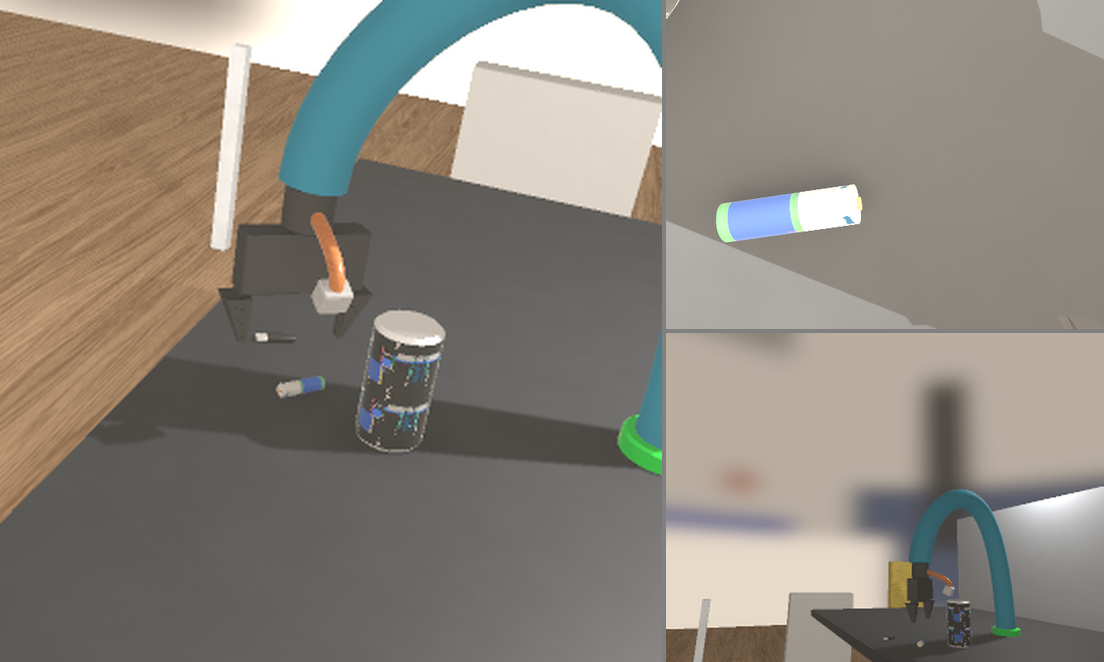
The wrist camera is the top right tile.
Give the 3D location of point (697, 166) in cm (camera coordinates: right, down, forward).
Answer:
(-6.8, 0.1, 15.4)

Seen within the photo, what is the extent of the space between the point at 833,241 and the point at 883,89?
64 millimetres

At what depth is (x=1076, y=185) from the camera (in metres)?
0.162

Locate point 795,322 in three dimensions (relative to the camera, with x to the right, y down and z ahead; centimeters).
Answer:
(-3.9, 6.9, 18.8)

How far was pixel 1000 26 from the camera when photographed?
136mm

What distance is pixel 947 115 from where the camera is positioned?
0.148 meters

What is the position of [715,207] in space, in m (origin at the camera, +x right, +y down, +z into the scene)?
(-0.064, 0.016, 0.161)

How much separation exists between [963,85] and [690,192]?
0.106 metres

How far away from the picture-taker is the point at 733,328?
0.617 ft

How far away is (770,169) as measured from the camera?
0.155 meters

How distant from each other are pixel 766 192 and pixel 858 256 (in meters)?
0.045

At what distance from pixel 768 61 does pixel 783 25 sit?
0.013 meters

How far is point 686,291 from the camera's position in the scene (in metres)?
0.179

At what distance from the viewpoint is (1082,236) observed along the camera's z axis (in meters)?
0.172

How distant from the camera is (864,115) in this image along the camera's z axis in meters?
0.147

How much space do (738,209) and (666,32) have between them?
6.3cm

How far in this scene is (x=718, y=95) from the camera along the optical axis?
0.468 ft
